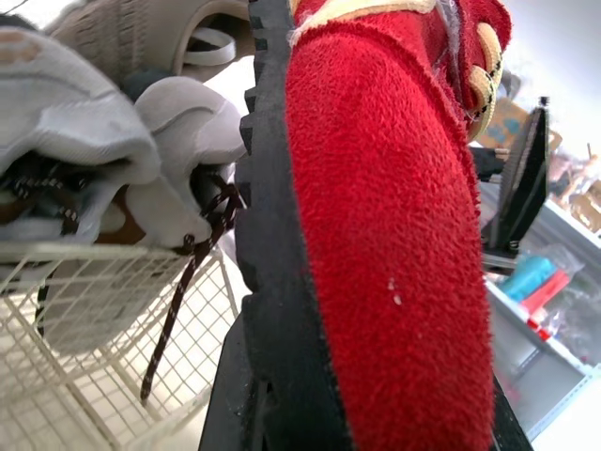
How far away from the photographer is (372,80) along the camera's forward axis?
0.064 metres

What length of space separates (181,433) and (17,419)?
10.9 centimetres

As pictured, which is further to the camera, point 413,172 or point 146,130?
point 146,130

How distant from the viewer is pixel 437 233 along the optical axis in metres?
0.061

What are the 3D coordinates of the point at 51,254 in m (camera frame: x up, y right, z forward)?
(-0.010, -0.087, 0.127)

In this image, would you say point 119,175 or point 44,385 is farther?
point 44,385

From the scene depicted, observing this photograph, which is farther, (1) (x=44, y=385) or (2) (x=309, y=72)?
(1) (x=44, y=385)

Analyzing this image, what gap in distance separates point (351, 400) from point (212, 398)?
31 millimetres

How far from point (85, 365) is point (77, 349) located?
5.8 cm

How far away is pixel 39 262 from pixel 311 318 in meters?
0.119

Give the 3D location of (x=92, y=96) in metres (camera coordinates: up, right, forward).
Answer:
(0.041, -0.068, 0.117)

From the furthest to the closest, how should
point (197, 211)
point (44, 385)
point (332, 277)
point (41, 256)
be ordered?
point (44, 385), point (197, 211), point (41, 256), point (332, 277)

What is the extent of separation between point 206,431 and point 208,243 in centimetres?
12.6

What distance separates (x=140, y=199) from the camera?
0.513ft

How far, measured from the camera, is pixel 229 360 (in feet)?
0.247

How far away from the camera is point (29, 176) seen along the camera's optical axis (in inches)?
4.45

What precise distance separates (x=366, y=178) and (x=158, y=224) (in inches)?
5.18

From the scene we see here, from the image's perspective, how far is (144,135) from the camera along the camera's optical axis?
127mm

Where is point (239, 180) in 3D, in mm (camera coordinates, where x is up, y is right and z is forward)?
(9, -12, 73)

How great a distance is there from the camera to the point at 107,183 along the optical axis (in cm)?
13.5

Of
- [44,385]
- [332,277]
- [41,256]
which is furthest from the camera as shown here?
[44,385]

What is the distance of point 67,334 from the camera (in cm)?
20.7

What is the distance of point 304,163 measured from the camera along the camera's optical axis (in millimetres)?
66
